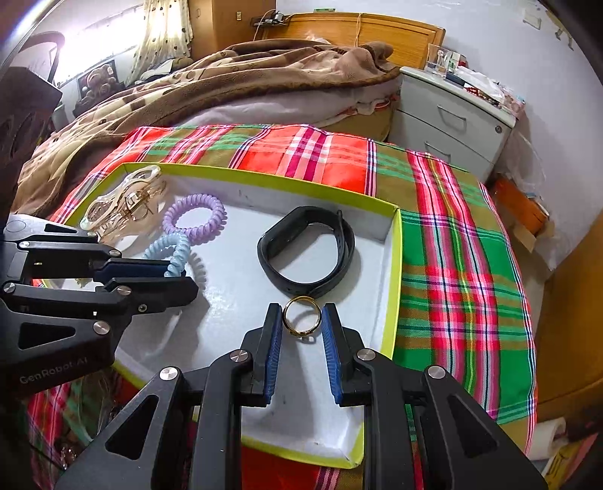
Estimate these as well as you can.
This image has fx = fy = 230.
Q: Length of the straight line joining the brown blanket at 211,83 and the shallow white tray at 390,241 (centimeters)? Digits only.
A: 55.6
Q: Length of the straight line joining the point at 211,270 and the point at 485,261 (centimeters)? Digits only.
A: 22.2
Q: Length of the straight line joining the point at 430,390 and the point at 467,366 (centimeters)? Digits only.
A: 8.8
